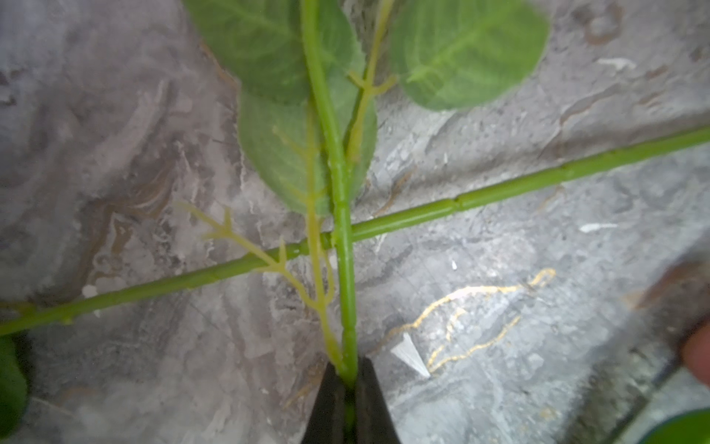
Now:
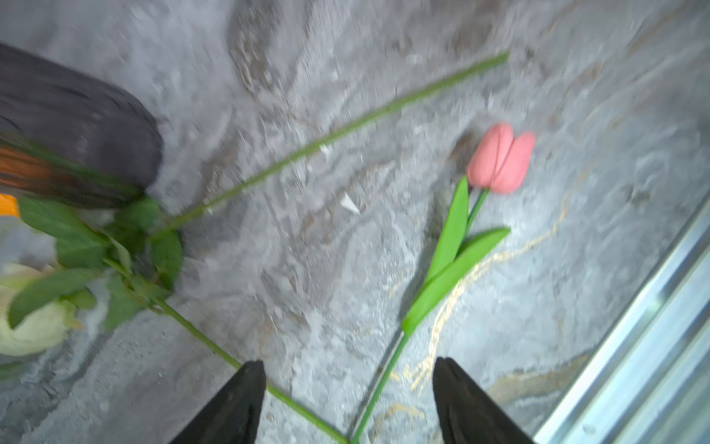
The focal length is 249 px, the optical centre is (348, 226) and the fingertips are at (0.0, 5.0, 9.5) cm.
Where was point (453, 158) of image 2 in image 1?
[653, 302]
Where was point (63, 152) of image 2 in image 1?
out of view
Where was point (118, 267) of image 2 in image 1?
out of view
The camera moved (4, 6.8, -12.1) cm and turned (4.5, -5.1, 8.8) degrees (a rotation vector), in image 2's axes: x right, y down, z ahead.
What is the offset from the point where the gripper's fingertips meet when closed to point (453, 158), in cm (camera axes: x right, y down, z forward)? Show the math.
Same point in image 1: (653, 302)
Lens distortion: small
With the camera's turn undone = (653, 302) rotated by (-4.5, 5.1, -8.8) degrees = (735, 278)
Parallax in x = 735 - 453 = 282 px
Pixels from centre = 735 - 348 = 387 px
Depth = (focal length * move right - pixels from centre * move ahead) / parallax = (249 * 4 - 387 * (-12.1)) / 282 = (996 - (-4682.7)) / 282 = 5678.7 / 282 = 20.1 cm
Right of the camera ≈ 8.5 cm
Down from the camera ≈ -5.1 cm
Offset = (right, down, depth) - fingertips = (8.5, -5.1, 20.1) - (0.0, 5.0, 9.5) = (8.5, -10.1, 10.6) cm
If I closed now, would that point be between the fingertips? no
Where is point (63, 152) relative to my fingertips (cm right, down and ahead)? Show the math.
Same point in image 1: out of view, so can't triangulate
Estimated depth ≈ 16.3 cm
Right of the camera ≈ -18.8 cm
Down from the camera ≈ -4.6 cm
Offset = (right, down, depth) - fingertips = (-18.8, -4.6, 16.3) - (0.0, 5.0, 9.5) = (-18.8, -9.6, 6.8) cm
If I closed now, would that point be between the fingertips? no
